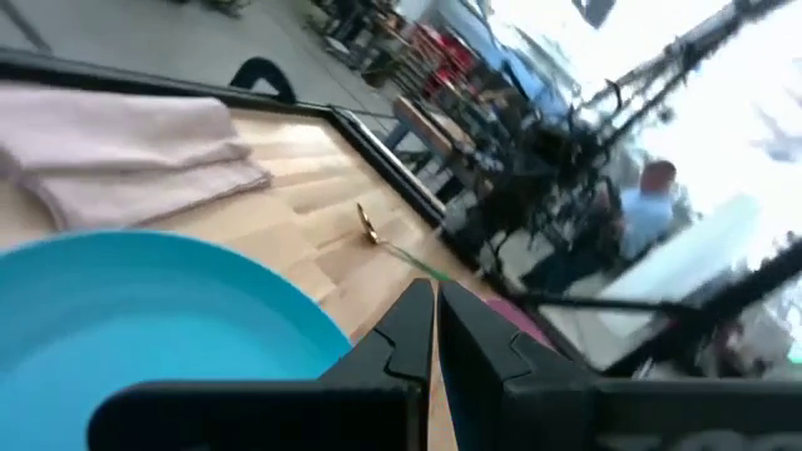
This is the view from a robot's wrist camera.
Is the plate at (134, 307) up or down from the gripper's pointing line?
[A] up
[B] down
[B]
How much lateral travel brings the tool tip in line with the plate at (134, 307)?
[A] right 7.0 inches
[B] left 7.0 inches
[B]
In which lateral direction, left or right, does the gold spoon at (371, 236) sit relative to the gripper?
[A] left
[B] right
[A]
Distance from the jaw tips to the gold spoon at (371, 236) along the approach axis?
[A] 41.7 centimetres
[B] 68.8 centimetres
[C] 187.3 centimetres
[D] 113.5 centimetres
[A]
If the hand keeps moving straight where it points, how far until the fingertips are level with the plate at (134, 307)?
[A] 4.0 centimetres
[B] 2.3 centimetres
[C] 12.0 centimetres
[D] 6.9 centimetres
[C]
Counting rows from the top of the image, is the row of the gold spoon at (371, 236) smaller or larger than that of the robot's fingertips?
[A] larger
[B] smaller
[B]
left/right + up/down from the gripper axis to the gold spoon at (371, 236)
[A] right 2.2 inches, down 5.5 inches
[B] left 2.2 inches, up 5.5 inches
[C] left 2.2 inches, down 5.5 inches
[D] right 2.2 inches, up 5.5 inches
[C]
